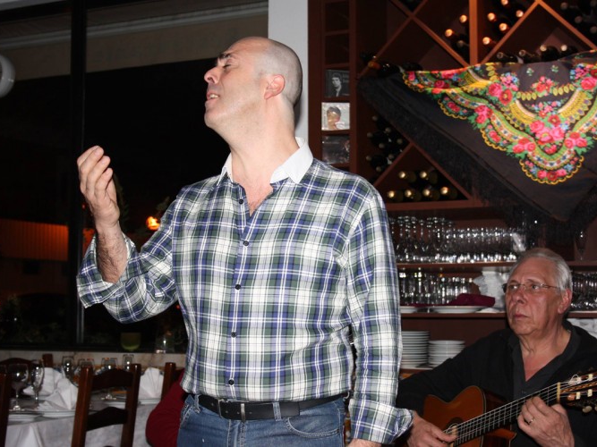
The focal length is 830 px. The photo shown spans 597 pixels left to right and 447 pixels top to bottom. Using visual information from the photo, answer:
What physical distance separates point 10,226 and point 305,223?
192 inches

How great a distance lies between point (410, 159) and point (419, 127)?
195 mm

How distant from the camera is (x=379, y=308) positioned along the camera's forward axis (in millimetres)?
1566

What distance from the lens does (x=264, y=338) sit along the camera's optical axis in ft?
5.15

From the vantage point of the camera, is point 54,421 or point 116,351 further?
point 116,351

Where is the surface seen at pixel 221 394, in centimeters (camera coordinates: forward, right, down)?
(158, -15, 33)

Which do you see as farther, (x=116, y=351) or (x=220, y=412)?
(x=116, y=351)

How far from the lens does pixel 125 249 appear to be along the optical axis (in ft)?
5.57

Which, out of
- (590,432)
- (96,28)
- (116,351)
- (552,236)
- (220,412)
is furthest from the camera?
(96,28)

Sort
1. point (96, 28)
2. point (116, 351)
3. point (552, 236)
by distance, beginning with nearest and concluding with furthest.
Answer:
point (552, 236) < point (116, 351) < point (96, 28)

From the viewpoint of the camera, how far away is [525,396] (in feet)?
8.49

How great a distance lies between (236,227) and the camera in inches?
66.1

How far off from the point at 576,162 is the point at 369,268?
7.75 ft

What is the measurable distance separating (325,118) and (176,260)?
8.44 ft

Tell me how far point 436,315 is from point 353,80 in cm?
121

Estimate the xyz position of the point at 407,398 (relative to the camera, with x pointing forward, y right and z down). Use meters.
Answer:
(3.03, 0.40, 0.64)

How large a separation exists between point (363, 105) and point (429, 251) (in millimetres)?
821

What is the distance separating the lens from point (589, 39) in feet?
12.5

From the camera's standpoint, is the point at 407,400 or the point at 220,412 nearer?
the point at 220,412

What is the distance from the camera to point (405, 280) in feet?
13.1

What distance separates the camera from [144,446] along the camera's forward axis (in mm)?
3718

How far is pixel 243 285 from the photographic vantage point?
1605 mm

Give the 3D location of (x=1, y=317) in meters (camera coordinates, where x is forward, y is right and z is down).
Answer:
(5.58, -1.99, 0.63)
